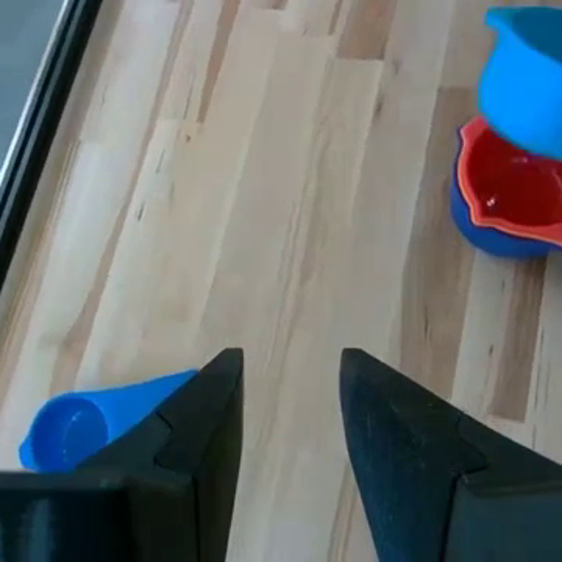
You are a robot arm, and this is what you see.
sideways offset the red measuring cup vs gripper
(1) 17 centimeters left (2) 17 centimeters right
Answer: 2
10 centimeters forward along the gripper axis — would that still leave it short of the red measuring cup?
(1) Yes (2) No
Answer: 1
